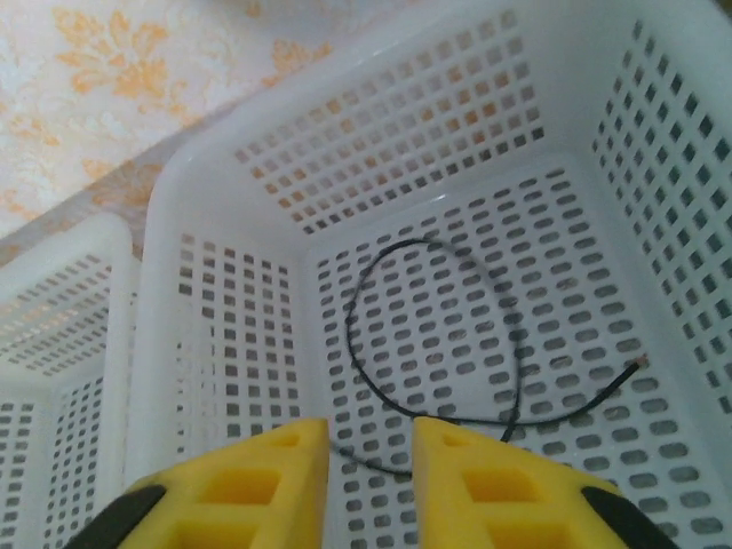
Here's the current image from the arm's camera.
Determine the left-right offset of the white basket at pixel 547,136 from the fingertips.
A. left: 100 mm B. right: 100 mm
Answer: B
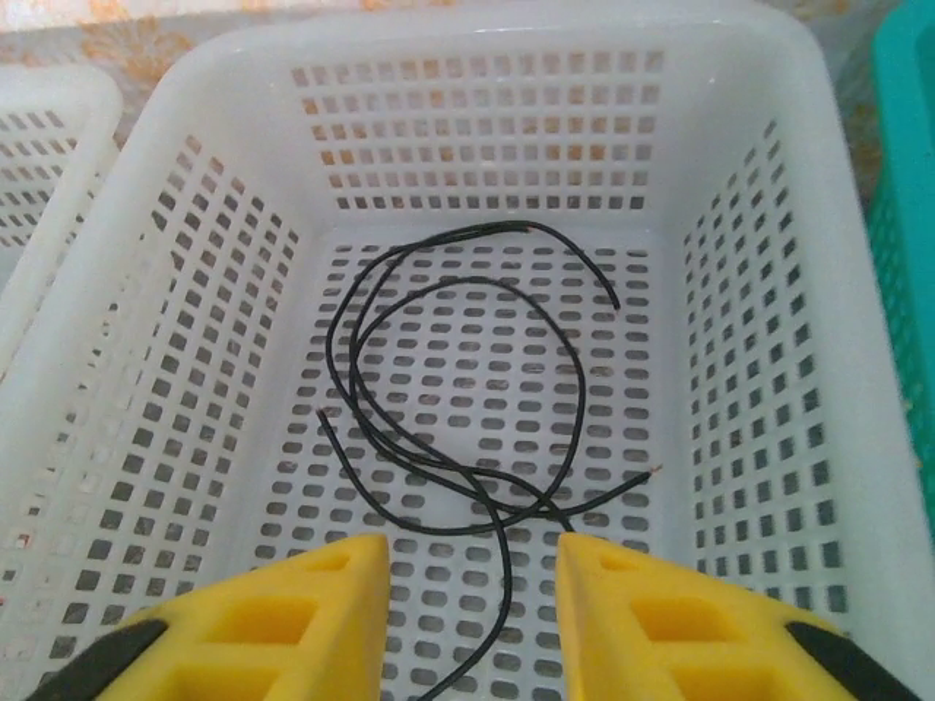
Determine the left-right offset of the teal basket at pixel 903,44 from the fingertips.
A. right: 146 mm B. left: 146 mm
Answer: A
